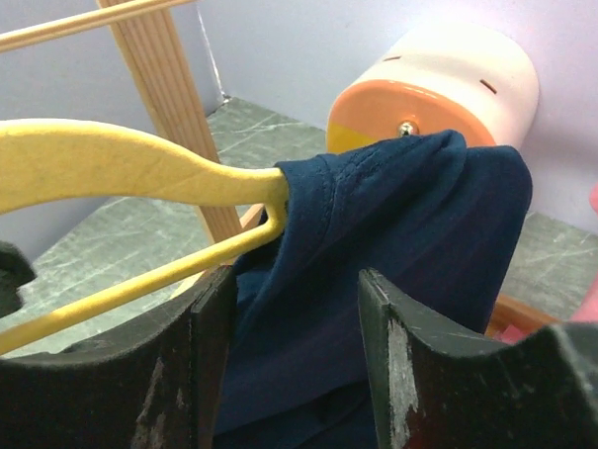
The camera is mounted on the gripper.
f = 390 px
| farther object (the spot at pixel (162, 408) | the navy t-shirt at (413, 210)) | The navy t-shirt at (413, 210). |
| nearest pick (the spot at pixel (168, 97), the spot at pixel (32, 165)) | The spot at pixel (32, 165). |
| the spot at pixel (24, 173) compared to the spot at pixel (537, 300), nearer | The spot at pixel (24, 173). |
| spatial distance the spot at pixel (168, 97) to the spot at pixel (537, 300) | 51 centimeters. |
| the spot at pixel (56, 180) depth | 10 centimeters. |
| the spot at pixel (8, 277) depth from viewpoint | 12 centimeters. |
| line length the spot at pixel (24, 173) to the navy t-shirt at (413, 210) | 13 centimeters. |
